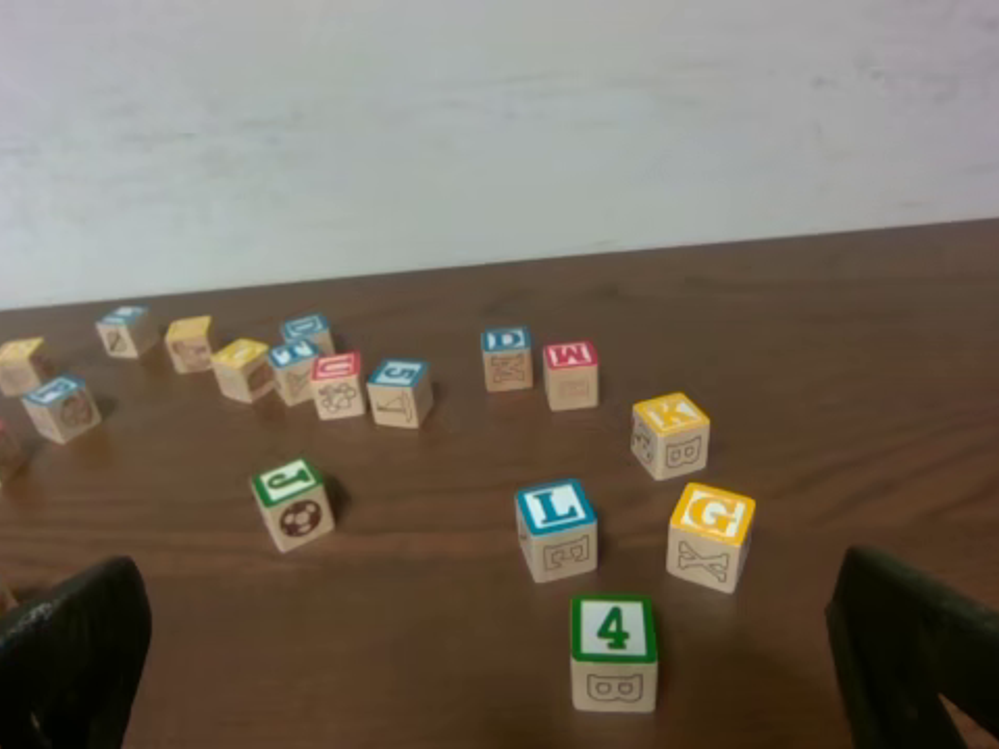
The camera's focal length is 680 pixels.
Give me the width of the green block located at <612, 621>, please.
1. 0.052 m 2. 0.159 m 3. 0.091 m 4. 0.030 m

4

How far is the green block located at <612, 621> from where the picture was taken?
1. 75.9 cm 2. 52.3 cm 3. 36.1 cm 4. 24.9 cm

4

